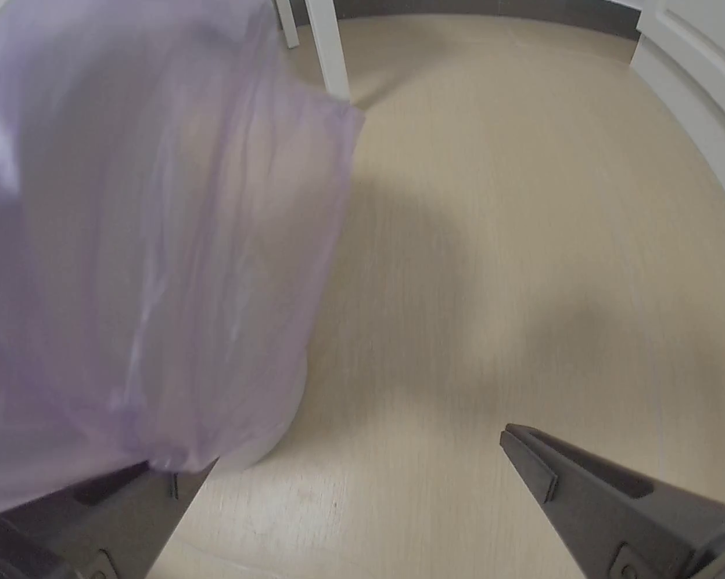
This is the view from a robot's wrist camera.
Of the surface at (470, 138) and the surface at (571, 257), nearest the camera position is the surface at (571, 257).
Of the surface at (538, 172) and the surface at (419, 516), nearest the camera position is the surface at (419, 516).
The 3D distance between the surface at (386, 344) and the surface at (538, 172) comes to 26.0 cm.
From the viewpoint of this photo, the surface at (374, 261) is 27.6 cm away.
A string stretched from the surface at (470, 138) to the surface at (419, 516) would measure 38.9 cm.
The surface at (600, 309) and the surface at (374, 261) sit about 21.2 cm from each other.
